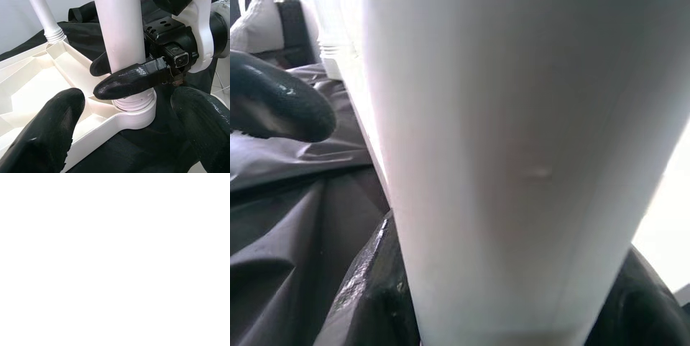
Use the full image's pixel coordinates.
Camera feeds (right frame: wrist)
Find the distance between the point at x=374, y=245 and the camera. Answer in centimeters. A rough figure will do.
7
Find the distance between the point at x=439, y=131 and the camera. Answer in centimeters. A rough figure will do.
5
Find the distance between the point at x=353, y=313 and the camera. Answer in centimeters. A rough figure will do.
5
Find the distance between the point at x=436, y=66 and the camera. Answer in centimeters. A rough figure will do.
5
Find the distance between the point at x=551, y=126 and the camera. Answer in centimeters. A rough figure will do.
5
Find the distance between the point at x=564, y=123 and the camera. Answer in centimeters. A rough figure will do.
5
